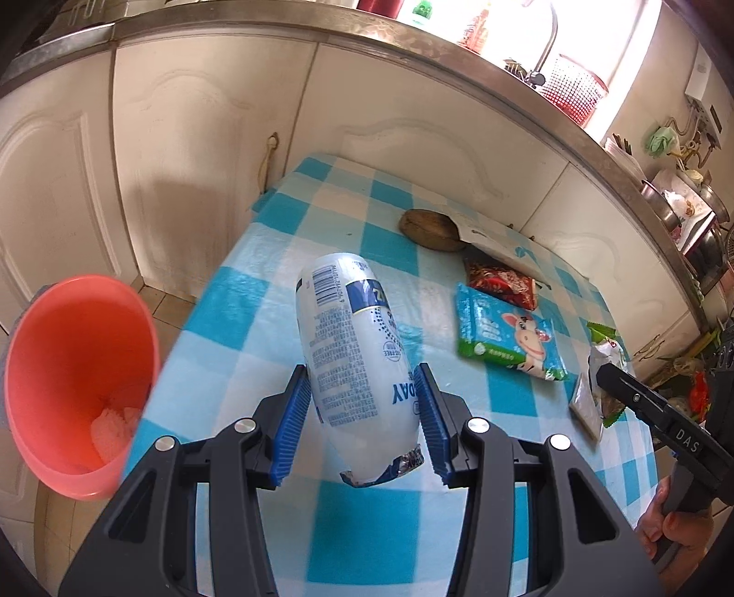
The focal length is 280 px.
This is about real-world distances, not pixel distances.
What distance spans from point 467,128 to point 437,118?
0.143ft

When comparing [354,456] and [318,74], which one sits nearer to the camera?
[354,456]

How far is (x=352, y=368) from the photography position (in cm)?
9.7

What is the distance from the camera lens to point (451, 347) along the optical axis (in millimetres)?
203

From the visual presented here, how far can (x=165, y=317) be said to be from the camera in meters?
0.662

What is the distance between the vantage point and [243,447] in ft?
0.219

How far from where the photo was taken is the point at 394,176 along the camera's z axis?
15.03 inches

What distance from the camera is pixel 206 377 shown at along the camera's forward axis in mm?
127

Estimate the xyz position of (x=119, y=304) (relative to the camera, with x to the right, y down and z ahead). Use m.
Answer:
(-0.263, 0.005, 0.215)

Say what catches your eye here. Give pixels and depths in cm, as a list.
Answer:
- white wrapper (355,363): 9.8 cm

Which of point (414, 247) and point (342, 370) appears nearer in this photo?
point (342, 370)

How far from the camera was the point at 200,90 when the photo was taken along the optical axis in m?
0.292

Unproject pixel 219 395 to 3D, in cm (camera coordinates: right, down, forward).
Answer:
(-7.5, 4.9, 12.5)

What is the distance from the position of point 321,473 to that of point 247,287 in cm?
12.2

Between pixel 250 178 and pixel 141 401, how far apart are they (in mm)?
402

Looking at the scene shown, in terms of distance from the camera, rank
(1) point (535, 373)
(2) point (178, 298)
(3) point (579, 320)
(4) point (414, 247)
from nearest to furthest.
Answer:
(1) point (535, 373), (4) point (414, 247), (3) point (579, 320), (2) point (178, 298)

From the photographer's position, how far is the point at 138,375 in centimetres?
31.2

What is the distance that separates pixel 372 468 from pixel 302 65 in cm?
42.6
